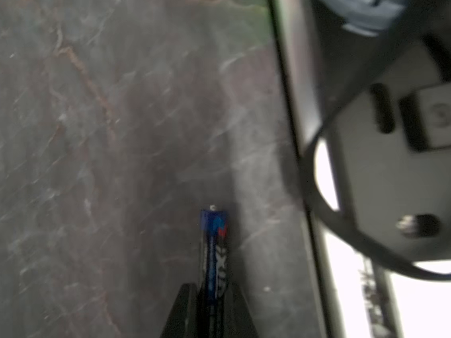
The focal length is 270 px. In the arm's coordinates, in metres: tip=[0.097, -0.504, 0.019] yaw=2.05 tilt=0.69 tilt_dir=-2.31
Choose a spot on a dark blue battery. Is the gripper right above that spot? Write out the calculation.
Dark blue battery: pixel (212, 244)
Going straight down, the gripper lands at: (209, 299)
Gap right in the image ≈ 0.002 m
Gap up in the image ≈ 0.018 m
Image right, in the arm's axes = (cos(yaw), sin(yaw)) = (cos(2.05), sin(2.05)) = (-0.461, 0.887)
Image up, in the arm's axes = (-sin(yaw), cos(yaw)) = (-0.887, -0.461)
Move = gap right · image right + gap up · image up = 0.002 · (-0.461, 0.887) + 0.018 · (-0.887, -0.461) = (-0.017, -0.007) m
New position = tip + move = (0.097, -0.504) + (-0.017, -0.007) = (0.080, -0.511) m
Distance to move = √((-0.017)² + (-0.007)²) = 0.018 m
Lined up (within 0.02 m)? 0.018 < 0.02, so yes
